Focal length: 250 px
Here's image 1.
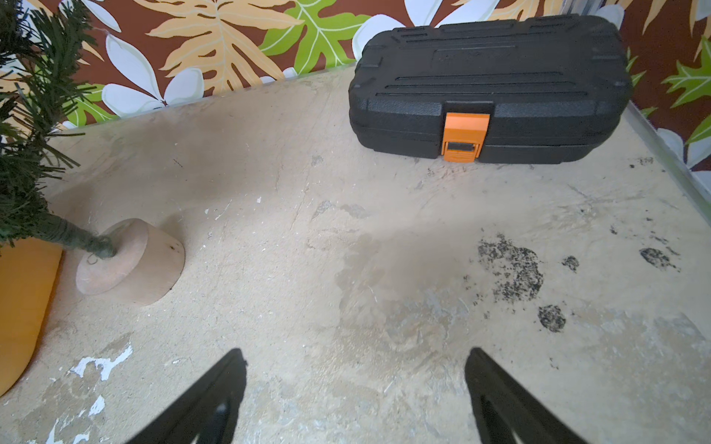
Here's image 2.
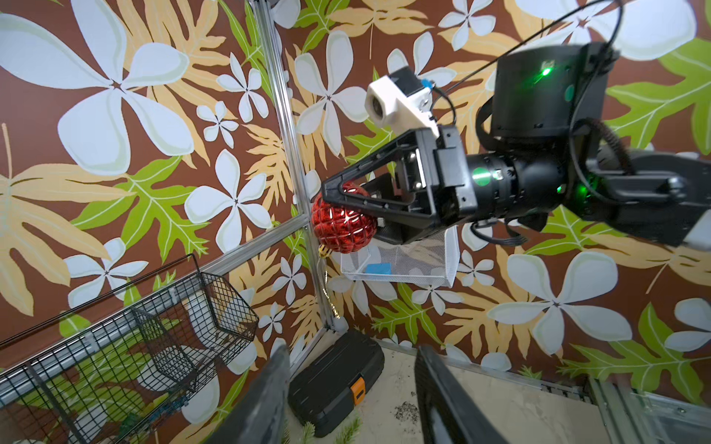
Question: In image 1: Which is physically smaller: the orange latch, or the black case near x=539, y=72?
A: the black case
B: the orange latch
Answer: B: the orange latch

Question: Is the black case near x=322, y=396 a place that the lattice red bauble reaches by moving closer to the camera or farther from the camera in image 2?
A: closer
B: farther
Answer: B: farther

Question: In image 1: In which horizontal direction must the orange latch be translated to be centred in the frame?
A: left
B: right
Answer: A: left

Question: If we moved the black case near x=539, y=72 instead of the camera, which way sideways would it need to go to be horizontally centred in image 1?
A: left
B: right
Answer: A: left

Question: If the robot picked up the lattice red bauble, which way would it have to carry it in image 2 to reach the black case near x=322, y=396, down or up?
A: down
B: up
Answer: A: down

